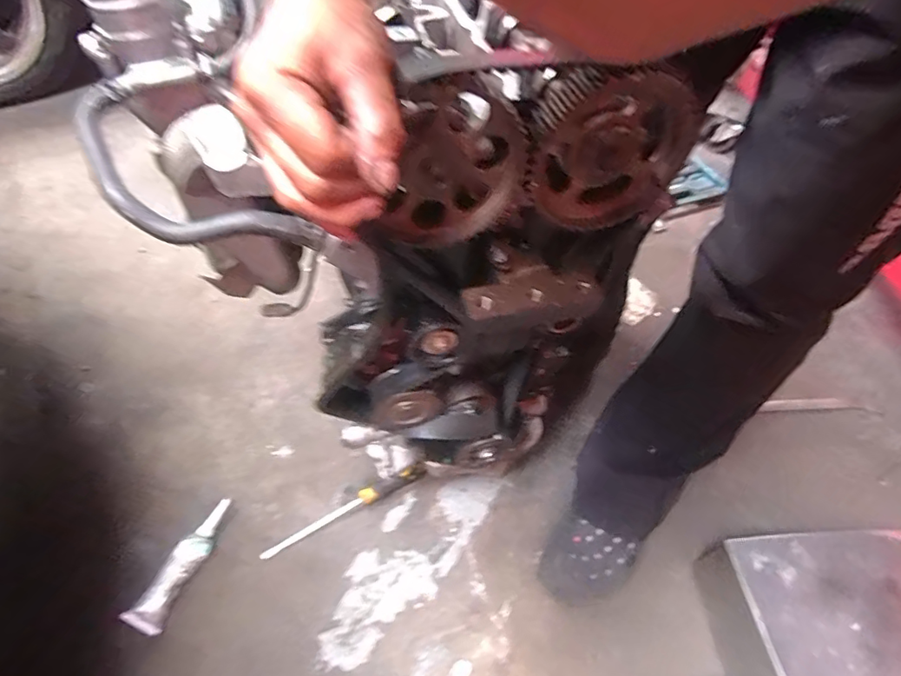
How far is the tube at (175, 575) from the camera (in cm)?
69.8
